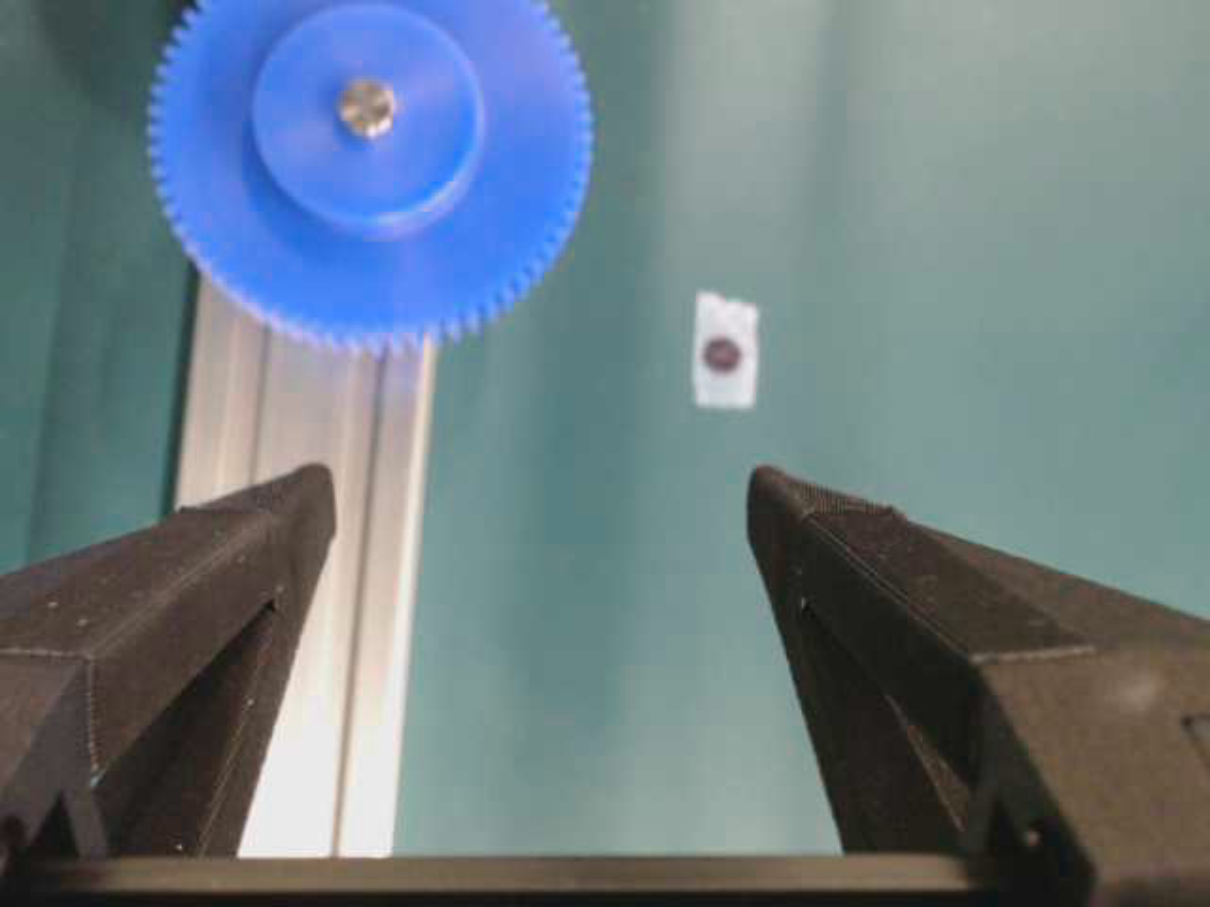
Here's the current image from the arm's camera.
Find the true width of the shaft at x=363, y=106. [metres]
approx. 0.012 m
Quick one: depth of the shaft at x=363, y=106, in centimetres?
approx. 25.4 cm
